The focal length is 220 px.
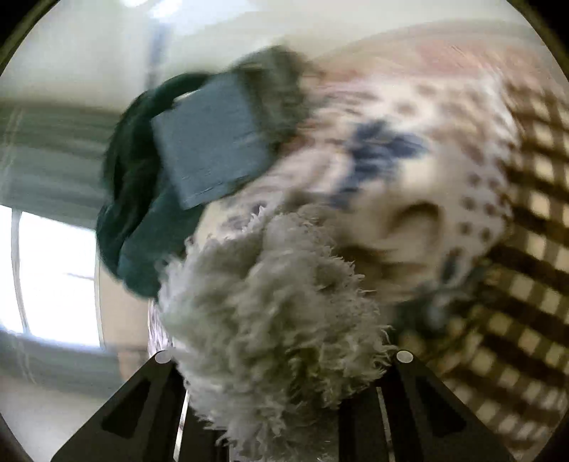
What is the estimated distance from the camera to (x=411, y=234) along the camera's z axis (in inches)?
6.70

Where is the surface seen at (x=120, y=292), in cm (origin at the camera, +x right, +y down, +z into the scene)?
(-158.9, 49.8, 160.9)

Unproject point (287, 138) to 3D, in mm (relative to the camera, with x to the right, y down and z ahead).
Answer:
(5, -181, 352)

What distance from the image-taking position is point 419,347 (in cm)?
14.1

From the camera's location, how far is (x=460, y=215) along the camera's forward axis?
139 millimetres

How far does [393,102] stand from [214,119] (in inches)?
13.18

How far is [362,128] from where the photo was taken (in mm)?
241

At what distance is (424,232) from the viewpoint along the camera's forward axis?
161mm

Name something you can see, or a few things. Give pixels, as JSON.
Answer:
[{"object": "bright window", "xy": [53, 277]}, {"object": "brown checked cover", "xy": [516, 284]}, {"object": "grey pants", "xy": [277, 319]}]

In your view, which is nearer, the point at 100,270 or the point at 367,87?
the point at 367,87

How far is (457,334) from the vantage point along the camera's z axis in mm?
120

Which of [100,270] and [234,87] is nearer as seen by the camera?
[234,87]

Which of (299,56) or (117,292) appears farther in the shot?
(117,292)

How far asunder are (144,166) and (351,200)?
0.70m

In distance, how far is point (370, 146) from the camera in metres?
0.23

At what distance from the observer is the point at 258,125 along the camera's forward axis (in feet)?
1.09

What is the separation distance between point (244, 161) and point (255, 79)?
0.16 metres

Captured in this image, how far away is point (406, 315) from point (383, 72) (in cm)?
32.5
